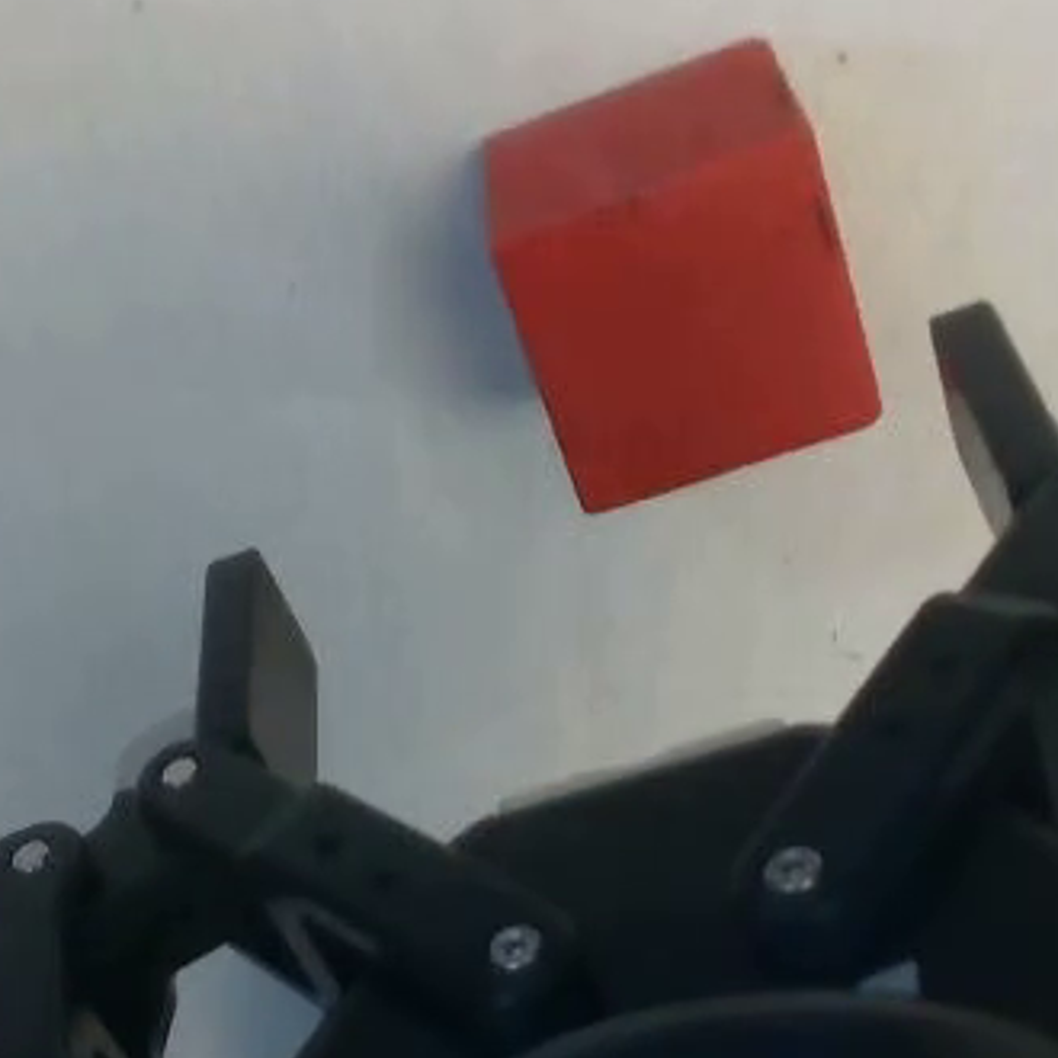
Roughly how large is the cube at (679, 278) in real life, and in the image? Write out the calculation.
Physical size ≈ 6.4 cm
Endpoints: (618, 92), (741, 463)
Apparent size = √((741 - 618)² + (463 - 92)²) = 391 px
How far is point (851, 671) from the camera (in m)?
0.38
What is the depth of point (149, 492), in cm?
36.8
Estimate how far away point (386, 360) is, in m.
0.35
